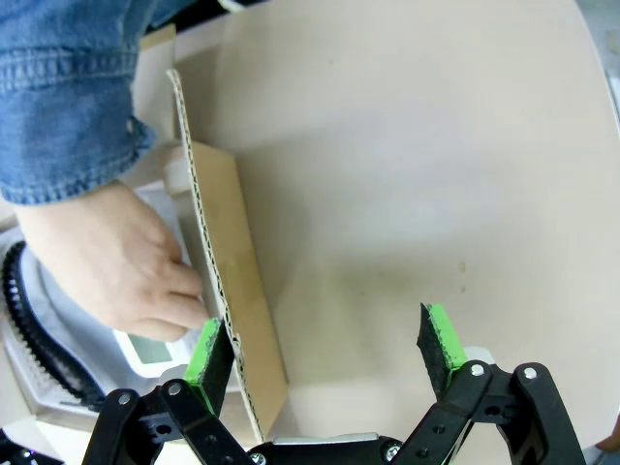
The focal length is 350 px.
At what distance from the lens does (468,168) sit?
0.304 metres

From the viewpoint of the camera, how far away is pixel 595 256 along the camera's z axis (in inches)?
11.22

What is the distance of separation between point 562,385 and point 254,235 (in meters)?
0.382

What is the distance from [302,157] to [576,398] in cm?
41.8

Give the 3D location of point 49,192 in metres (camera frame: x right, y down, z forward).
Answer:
(-0.148, -0.029, 0.160)

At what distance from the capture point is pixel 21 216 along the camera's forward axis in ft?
0.541

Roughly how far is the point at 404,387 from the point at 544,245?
0.204 metres

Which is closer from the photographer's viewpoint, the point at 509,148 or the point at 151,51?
the point at 151,51

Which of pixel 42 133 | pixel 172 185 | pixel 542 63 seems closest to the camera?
pixel 42 133

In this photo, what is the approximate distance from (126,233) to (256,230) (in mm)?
162

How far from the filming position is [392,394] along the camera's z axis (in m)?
0.340

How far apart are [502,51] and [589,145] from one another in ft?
0.437

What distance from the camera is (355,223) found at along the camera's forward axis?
0.329 metres

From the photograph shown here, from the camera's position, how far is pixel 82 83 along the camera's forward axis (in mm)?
145

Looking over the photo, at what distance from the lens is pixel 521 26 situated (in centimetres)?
27.3

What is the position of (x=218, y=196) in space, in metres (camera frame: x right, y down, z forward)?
(-0.076, -0.038, 0.283)

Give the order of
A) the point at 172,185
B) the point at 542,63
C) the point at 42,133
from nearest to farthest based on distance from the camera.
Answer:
the point at 42,133 < the point at 172,185 < the point at 542,63

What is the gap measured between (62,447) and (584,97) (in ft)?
2.474

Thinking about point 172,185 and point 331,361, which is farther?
point 331,361

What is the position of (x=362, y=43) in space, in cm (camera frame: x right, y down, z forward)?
(5.1, -19.7, 30.8)

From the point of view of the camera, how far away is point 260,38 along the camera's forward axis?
1.069 ft

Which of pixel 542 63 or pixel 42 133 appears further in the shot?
pixel 542 63

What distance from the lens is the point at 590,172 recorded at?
0.278 m
